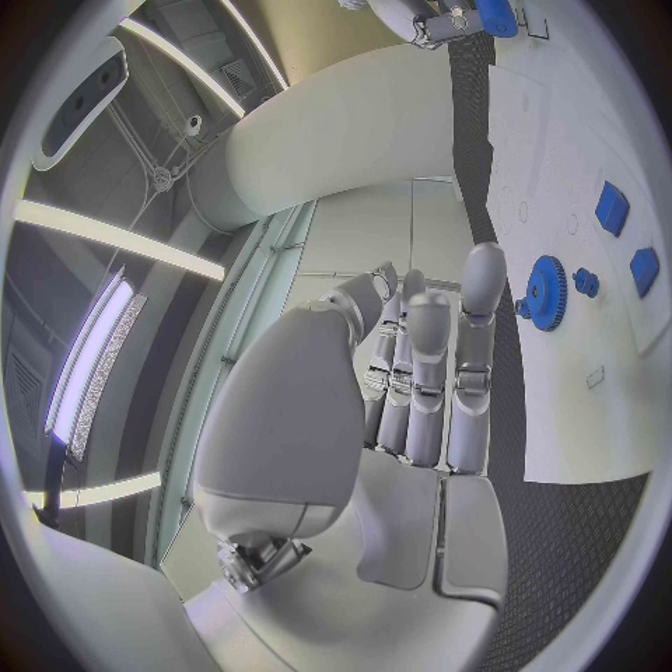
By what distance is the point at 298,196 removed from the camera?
1.162 meters

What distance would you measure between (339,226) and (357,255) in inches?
13.83

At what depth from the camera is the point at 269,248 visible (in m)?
1.985

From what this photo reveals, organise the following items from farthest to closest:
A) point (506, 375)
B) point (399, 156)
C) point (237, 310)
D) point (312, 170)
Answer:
1. point (237, 310)
2. point (312, 170)
3. point (399, 156)
4. point (506, 375)

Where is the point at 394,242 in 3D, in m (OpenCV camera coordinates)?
(0.391, -0.539, 1.251)

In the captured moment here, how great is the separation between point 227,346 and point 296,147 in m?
1.451

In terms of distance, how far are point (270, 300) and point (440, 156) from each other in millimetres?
1639

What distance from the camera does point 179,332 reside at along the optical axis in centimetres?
137.3

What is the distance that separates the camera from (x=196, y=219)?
4.402ft

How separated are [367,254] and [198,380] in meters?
1.599

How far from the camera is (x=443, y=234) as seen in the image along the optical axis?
1.111 metres

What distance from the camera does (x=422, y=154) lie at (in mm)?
751

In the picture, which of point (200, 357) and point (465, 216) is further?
point (200, 357)

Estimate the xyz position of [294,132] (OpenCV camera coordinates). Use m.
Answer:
(-0.248, -0.935, 0.827)

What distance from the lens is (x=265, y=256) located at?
76.87 inches

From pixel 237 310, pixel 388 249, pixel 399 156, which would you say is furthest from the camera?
pixel 237 310

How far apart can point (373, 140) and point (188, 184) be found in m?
1.534

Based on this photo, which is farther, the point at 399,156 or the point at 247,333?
the point at 247,333

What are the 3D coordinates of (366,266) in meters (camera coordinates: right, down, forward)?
(0.191, -0.398, 1.279)

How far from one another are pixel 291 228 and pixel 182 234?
1.202 m

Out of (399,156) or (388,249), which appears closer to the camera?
(399,156)

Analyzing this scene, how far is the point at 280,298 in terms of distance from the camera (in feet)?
5.656

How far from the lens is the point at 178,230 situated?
47.96 inches
